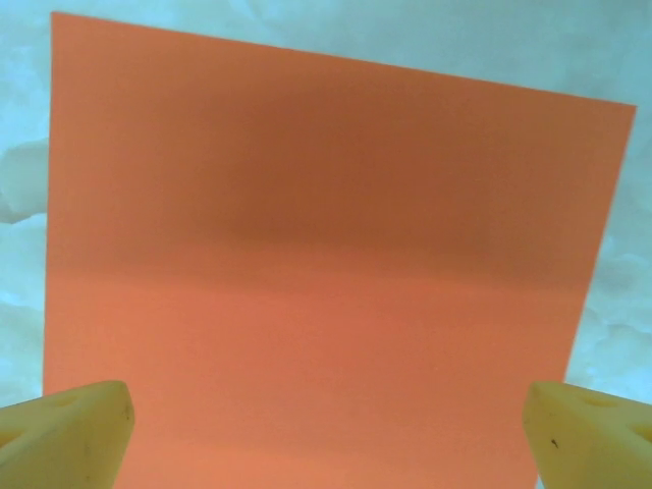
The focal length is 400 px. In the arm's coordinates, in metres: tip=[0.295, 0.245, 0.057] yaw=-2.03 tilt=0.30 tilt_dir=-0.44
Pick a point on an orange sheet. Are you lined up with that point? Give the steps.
Orange sheet: at (324, 257)
Going straight down, the gripper lands at: (328, 327)
Offset right in the image ≈ -0.001 m
Offset up in the image ≈ 0.025 m
Image right, in the arm's axes = (cos(yaw), sin(yaw)) = (cos(-2.03), sin(-2.03)) = (-0.443, -0.896)
Image up, in the arm's axes = (-sin(yaw), cos(yaw)) = (0.896, -0.443)
Move = offset right * image right + offset up * image up = -0.001 * (-0.443, -0.896) + 0.025 * (0.896, -0.443) = (0.023, -0.010) m
Goal = tip + move = (0.295, 0.245) + (0.023, -0.010) = (0.318, 0.235) m
Distance to move = sqrt(0.023^2 + (-0.010)^2) = 0.025 m
Lined up (within 0.02 m)? 0.025 >= 0.02, so no
